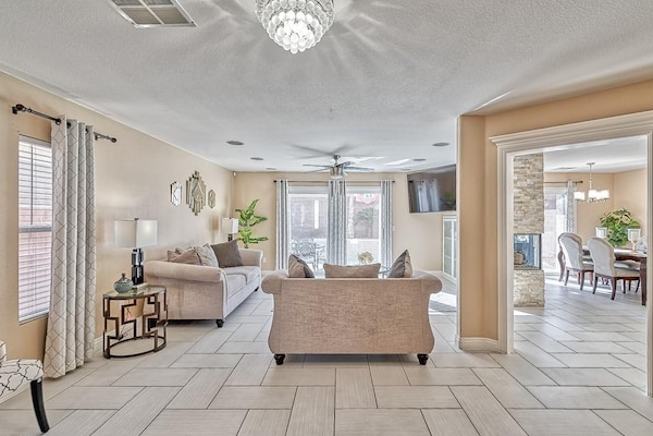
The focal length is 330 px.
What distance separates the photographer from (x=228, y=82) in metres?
2.70

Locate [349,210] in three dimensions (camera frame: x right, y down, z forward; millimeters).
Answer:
(567, -166, 7895)

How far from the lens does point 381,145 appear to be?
4.98 metres

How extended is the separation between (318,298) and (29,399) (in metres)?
2.36

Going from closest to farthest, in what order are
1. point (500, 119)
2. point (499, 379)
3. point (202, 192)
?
point (499, 379) → point (500, 119) → point (202, 192)

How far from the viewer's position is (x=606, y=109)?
274 cm

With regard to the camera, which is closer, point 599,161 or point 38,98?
point 38,98

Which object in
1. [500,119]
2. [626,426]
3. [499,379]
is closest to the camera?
[626,426]

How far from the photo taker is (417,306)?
3.12 metres

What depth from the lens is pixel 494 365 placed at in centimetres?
309

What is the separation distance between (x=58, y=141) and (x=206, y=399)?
2552 millimetres

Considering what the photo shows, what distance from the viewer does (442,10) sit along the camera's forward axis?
1.74 meters

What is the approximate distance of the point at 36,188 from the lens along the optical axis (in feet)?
9.55

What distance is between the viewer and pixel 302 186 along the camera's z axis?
7761 millimetres

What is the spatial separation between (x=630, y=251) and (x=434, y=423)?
257 inches

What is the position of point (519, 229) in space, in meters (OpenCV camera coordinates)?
(3.07, 0.18, 5.17)

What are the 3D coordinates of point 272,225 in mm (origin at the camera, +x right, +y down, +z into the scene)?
(-1267, 170, 7835)

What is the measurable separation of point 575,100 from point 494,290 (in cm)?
193

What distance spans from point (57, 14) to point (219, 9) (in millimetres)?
902

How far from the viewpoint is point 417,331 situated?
3.12 meters

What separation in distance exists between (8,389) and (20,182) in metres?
1.65

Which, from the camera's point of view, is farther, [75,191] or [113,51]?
[75,191]

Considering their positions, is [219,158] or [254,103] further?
[219,158]
